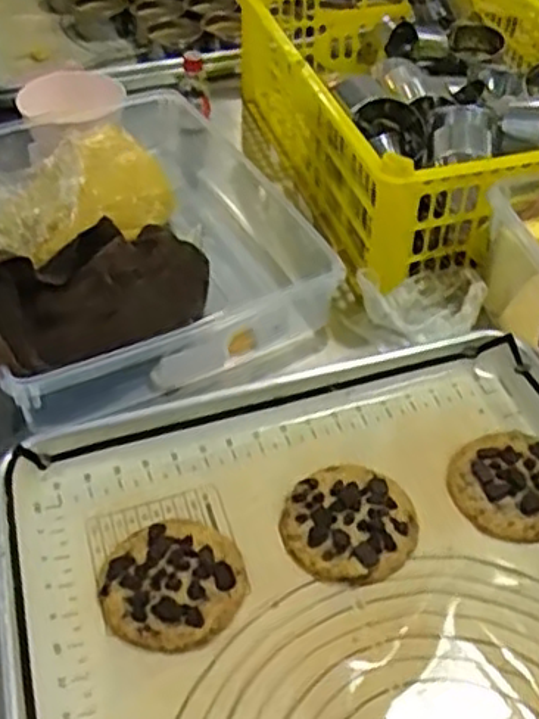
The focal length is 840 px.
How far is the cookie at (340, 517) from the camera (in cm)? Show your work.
Endpoints: (278, 524), (418, 525)
Physical size ≈ 9.1 cm
Size in the image = sqrt((418 - 278)^2 + (525 - 524)^2) = 140 px
Depth = focal length * physical size / size in the image = 840 * 9.1 / 140 = 54.6 cm
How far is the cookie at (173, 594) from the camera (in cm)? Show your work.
Endpoints: (97, 586), (248, 586)
Physical size ≈ 9.1 cm
Size in the image = 248 - 97 = 151 px
Depth = focal length * physical size / size in the image = 840 * 9.1 / 151 = 50.6 cm
